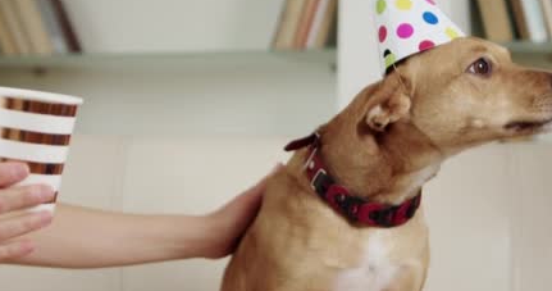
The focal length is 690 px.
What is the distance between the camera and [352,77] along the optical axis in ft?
5.04

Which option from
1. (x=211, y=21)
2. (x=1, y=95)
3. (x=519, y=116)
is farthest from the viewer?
(x=211, y=21)

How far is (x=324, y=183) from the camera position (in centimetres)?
86

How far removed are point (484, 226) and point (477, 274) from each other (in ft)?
0.30

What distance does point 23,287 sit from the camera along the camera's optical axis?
4.60 ft

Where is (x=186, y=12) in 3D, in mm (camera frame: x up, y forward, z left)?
(373, 1965, 251)

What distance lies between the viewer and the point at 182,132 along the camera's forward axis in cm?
200

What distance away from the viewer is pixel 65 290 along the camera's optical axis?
4.59 feet

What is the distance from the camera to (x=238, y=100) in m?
1.92

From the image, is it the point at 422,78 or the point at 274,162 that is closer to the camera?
the point at 422,78

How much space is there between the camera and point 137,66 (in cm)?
203

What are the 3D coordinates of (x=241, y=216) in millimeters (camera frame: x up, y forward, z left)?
(-105, 1032, 51)

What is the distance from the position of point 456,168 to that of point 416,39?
1.67 ft

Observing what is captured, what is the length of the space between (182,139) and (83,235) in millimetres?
528

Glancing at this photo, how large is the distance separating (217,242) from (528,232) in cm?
59

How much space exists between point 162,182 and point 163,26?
28.2 inches

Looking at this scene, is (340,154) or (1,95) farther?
(340,154)

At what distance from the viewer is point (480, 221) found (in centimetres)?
127

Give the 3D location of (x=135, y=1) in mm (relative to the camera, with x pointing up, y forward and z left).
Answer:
(414, 2032, 406)

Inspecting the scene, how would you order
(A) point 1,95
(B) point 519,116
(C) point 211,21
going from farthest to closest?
(C) point 211,21 > (B) point 519,116 > (A) point 1,95

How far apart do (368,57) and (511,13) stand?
1.03ft

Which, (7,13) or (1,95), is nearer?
(1,95)

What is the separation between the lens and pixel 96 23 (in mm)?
2076
